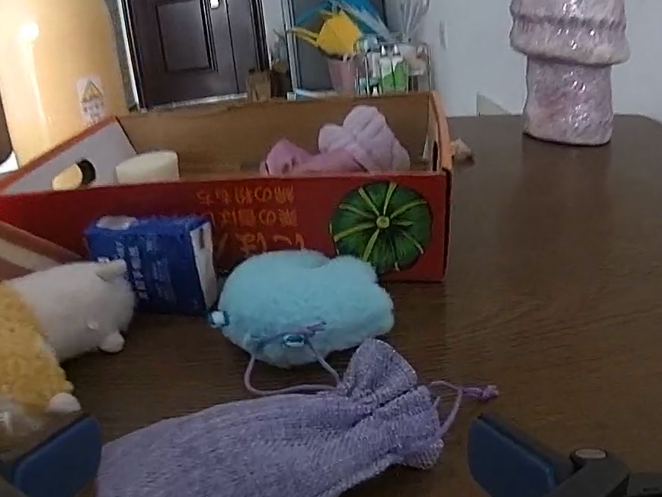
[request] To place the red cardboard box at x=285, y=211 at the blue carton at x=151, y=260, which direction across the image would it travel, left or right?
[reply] left
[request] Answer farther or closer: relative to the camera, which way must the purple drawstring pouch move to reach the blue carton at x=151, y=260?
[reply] farther
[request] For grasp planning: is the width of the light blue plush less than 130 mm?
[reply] yes
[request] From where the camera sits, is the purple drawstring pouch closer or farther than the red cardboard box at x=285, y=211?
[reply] closer
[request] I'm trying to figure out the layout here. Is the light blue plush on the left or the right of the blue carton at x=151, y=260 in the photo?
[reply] right
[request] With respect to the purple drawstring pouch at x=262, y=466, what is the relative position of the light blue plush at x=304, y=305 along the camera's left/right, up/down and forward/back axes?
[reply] right 16 mm, up 50 mm, forward 89 mm
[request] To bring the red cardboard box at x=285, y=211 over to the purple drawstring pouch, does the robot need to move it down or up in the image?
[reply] down
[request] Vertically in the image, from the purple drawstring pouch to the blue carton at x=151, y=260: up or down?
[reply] up
